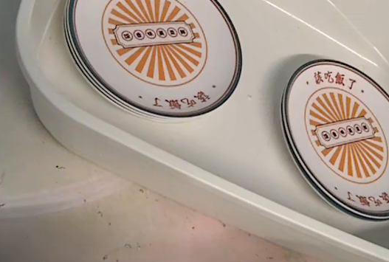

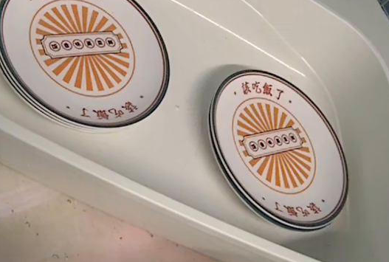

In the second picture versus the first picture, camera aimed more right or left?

right

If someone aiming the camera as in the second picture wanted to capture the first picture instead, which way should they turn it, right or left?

left

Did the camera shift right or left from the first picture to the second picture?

right

